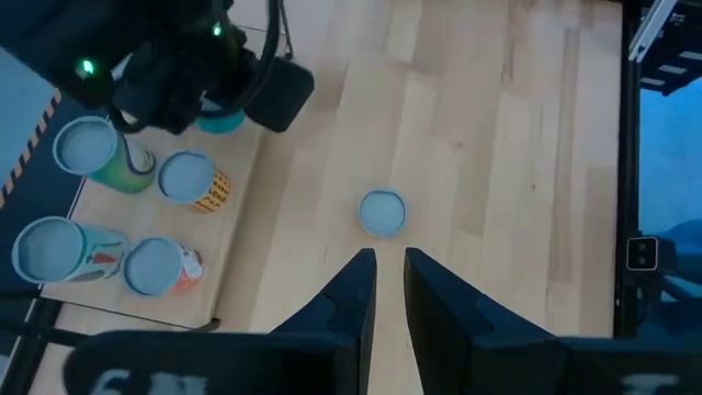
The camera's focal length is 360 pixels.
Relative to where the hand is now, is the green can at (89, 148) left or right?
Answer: left
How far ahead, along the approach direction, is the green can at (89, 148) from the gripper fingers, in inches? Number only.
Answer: 10.7
